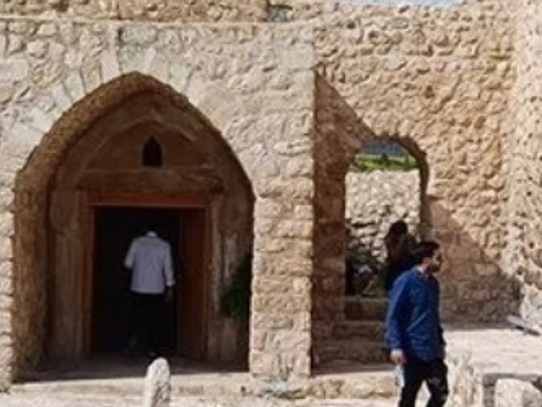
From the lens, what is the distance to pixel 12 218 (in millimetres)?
12411

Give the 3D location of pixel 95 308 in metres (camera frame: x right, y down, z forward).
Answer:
(-2.22, 1.33, 16.26)

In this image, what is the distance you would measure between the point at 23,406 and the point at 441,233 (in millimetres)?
6550

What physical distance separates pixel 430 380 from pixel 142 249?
5908 millimetres

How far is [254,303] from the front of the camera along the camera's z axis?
1268 cm

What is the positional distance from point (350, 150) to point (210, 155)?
2450 mm

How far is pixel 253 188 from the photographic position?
41.9 ft

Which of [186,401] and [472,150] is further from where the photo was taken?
[472,150]

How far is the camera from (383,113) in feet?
53.2

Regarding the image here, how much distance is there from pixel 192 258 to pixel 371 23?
3.74 meters

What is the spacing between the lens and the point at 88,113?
530 inches

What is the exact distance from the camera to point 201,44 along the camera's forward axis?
12.7 m

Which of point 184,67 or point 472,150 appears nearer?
point 184,67

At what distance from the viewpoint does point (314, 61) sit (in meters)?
12.8

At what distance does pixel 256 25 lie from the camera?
12.8m

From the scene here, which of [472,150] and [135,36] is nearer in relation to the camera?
[135,36]

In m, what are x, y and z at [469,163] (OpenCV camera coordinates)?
(2.41, -0.48, 16.32)

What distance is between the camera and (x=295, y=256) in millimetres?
12659

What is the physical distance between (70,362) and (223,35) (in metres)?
4.16

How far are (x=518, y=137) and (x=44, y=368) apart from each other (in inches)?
241

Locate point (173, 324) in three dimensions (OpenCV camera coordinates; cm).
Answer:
(-116, 145, 1547)
